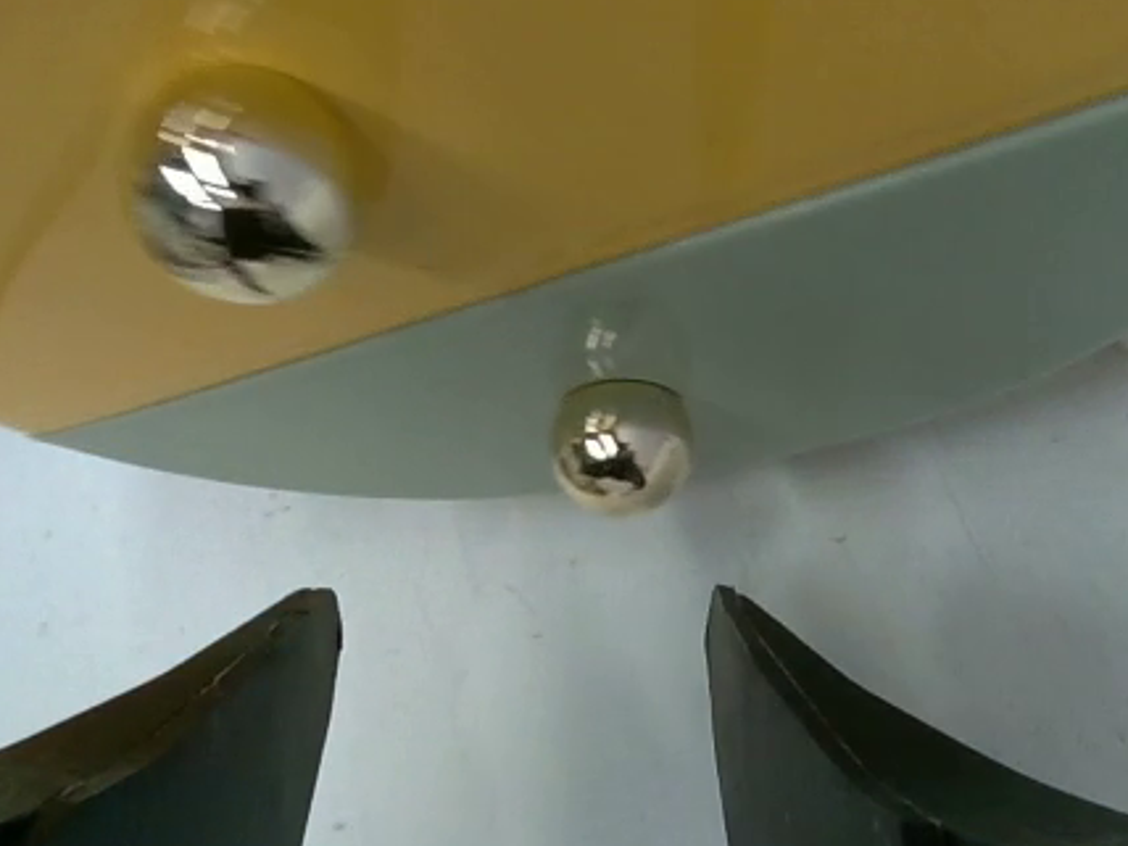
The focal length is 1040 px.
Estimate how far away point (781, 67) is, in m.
0.095
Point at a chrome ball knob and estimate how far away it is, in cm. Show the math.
Position in the image: (238, 188)
Edges: (130, 187), (346, 187)
Span in pixels = 346 - 130 = 216 px
Real span: about 2.1 cm
Distance from the camera = focal length * real span / span in pixels = 1040 * 2.1 / 216 = 10.1 cm
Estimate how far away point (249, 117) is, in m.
0.096
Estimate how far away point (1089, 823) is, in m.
0.071
